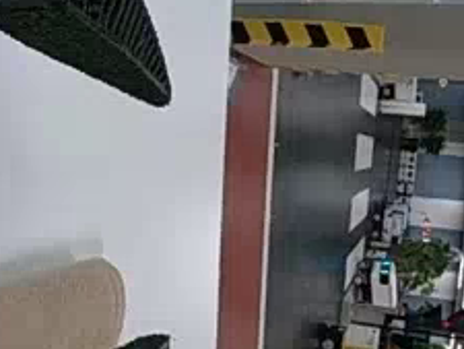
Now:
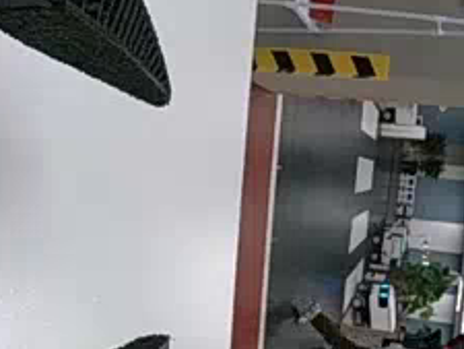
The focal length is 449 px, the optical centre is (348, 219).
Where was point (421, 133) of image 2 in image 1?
[421, 110]
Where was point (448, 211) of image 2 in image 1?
[449, 188]
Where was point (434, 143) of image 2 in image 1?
[434, 120]
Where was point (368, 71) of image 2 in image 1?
[363, 42]
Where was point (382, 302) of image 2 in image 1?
[383, 279]
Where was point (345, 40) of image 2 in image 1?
[339, 10]
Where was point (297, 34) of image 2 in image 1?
[291, 4]
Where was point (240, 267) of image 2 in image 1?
[239, 244]
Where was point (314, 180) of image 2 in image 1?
[312, 157]
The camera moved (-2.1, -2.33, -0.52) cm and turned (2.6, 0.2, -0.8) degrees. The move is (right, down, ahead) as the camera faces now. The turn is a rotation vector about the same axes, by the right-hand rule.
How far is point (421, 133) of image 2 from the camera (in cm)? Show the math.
Match in image 1: (421, 110)
Lens distortion: small
With the camera's turn undone = (421, 110) rotated by (-2.6, -0.2, 0.8) degrees = (420, 132)
Shift in x = 420 - 421 = -1 px, too small to triangulate
Depth ~ 893.7 cm
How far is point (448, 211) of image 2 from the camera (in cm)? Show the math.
Match in image 1: (449, 188)
Lens distortion: small
With the camera's turn undone = (449, 188) rotated by (-2.6, -0.2, 0.8) degrees = (447, 210)
Shift in x = 447 - 448 = -1 px, too small to triangulate
Depth ~ 1237.8 cm
